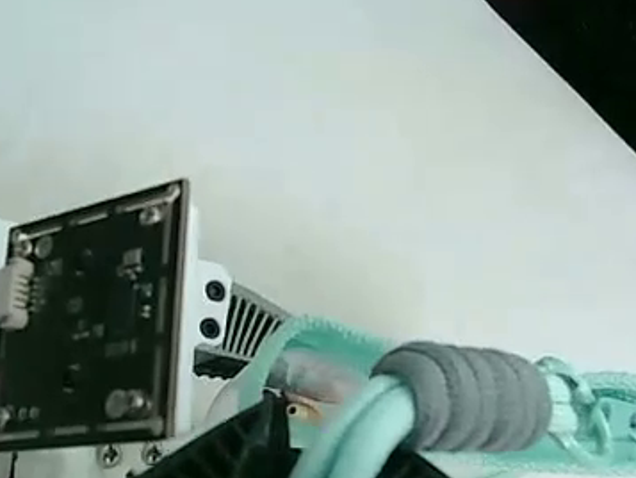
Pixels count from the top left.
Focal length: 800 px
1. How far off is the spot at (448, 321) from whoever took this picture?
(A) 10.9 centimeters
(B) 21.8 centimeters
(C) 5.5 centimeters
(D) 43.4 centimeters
D
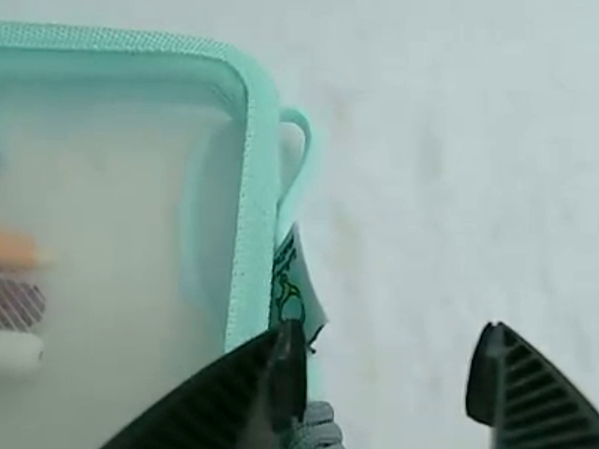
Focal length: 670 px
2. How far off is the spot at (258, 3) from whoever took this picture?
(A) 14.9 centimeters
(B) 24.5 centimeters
B
